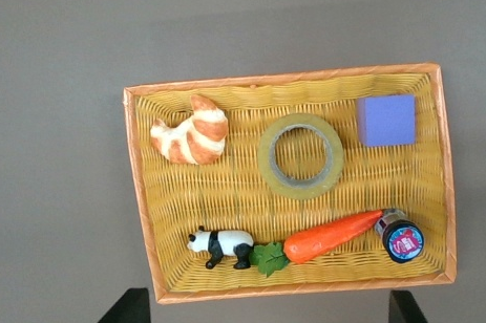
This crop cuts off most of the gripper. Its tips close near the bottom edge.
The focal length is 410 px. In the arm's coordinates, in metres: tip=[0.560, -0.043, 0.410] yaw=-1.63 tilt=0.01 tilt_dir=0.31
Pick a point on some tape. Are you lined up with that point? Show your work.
Tape: pixel (288, 187)
Where the gripper would land: (289, 187)
Error right in the image ≈ -0.002 m
Error up in the image ≈ 0.001 m
Image right, in the arm's axes = (cos(yaw), sin(yaw)) = (cos(-1.63), sin(-1.63)) = (-0.059, -0.998)
Image up, in the arm's axes = (-sin(yaw), cos(yaw)) = (0.998, -0.059)
Move = error right × image right + error up × image up = -0.002 × (-0.059, -0.998) + 0.001 × (0.998, -0.059) = (0.001, 0.002) m
New position = tip + move = (0.560, -0.043) + (0.001, 0.002) = (0.561, -0.041) m
Distance to move = √(0.001² + 0.002²) = 0.002 m
Lined up (within 0.02 m)? 0.002 < 0.02, so yes
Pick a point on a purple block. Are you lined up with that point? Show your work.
Purple block: pixel (386, 119)
Where the gripper would land: (289, 187)
Error right in the image ≈ 0.122 m
Error up in the image ≈ 0.085 m
Image right, in the arm's axes = (cos(yaw), sin(yaw)) = (cos(-1.63), sin(-1.63)) = (-0.059, -0.998)
Image up, in the arm's axes = (-sin(yaw), cos(yaw)) = (0.998, -0.059)
Move = error right × image right + error up × image up = 0.122 × (-0.059, -0.998) + 0.085 × (0.998, -0.059) = (0.078, -0.127) m
New position = tip + move = (0.560, -0.043) + (0.078, -0.127) = (0.638, -0.170) m
Distance to move = √(0.078² + (-0.127)²) = 0.149 m
Lined up (within 0.02 m)? 0.149 ≥ 0.02, so no
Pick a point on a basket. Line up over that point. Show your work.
Basket: pixel (223, 195)
Where the gripper would land: (289, 187)
Error right in the image ≈ -0.095 m
Error up in the image ≈ -0.016 m
Image right, in the arm's axes = (cos(yaw), sin(yaw)) = (cos(-1.63), sin(-1.63)) = (-0.059, -0.998)
Image up, in the arm's axes = (-sin(yaw), cos(yaw)) = (0.998, -0.059)
Move = error right × image right + error up × image up = -0.095 × (-0.059, -0.998) + (-0.016) × (0.998, -0.059) = (-0.010, 0.096) m
New position = tip + move = (0.560, -0.043) + (-0.010, 0.096) = (0.550, 0.053) m
Distance to move = √((-0.010)² + 0.096²) = 0.097 m
Already lined up (within 0.02 m)? 0.097 ≥ 0.02, so no
